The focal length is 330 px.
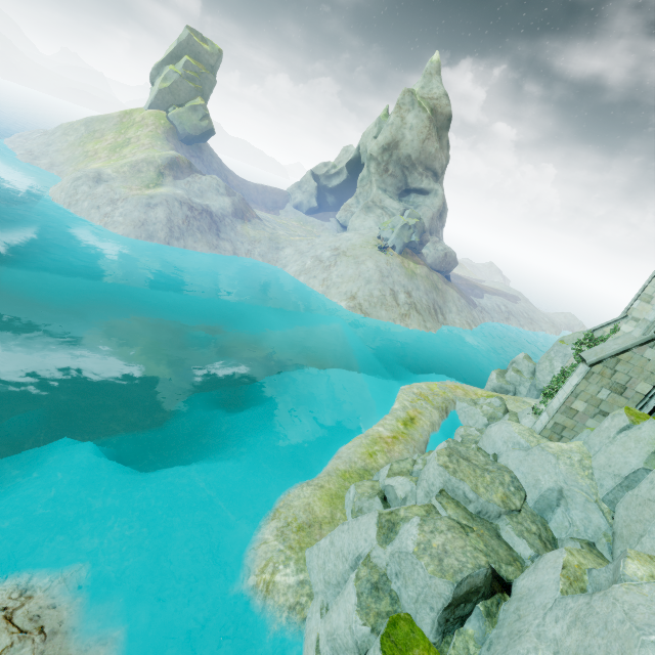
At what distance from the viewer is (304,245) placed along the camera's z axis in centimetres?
4425

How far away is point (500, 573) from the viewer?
892cm

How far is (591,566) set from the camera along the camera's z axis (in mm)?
7801

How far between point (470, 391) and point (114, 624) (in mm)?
25910

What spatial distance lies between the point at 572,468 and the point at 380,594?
24.7ft

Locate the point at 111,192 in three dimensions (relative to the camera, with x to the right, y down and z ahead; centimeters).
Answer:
(-2355, -1464, 3562)

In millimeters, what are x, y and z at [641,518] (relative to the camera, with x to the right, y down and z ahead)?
(8194, 4986, 8555)

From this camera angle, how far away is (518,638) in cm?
696

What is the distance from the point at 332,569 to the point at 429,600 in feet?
11.1

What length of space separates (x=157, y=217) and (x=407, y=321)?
30464 mm

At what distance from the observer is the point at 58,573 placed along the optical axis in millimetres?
9195

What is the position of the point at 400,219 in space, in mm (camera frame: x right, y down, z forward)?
(9817, -14486, 43938)

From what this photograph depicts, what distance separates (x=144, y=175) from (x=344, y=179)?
37092mm

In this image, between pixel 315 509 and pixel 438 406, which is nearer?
pixel 315 509

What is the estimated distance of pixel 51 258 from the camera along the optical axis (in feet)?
97.0

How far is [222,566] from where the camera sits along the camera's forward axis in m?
10.8

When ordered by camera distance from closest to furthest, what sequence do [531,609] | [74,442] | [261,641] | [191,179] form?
[531,609], [261,641], [74,442], [191,179]

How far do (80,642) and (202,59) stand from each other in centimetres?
7288

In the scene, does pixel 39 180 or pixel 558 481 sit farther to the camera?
pixel 39 180

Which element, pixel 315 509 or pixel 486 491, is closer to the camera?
pixel 486 491

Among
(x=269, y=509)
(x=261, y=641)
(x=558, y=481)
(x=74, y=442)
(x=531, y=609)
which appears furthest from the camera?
(x=74, y=442)

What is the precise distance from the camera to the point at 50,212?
35.0 m

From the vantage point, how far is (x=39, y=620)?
798cm
